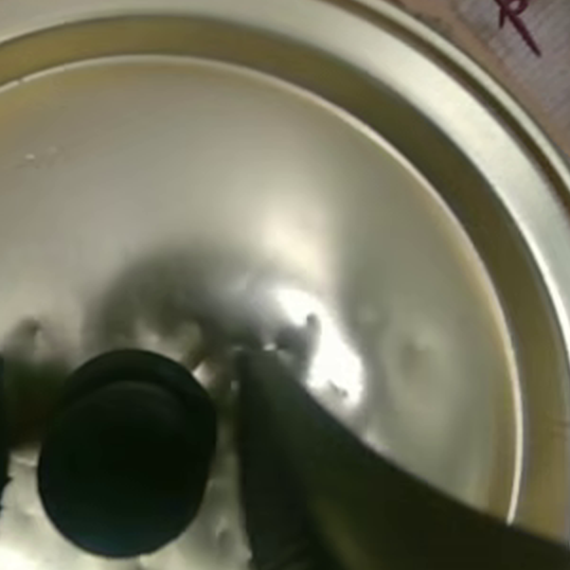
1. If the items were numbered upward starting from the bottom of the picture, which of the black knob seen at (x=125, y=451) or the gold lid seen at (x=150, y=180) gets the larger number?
the gold lid
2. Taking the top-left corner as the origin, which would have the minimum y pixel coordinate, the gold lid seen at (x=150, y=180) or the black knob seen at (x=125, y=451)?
the gold lid
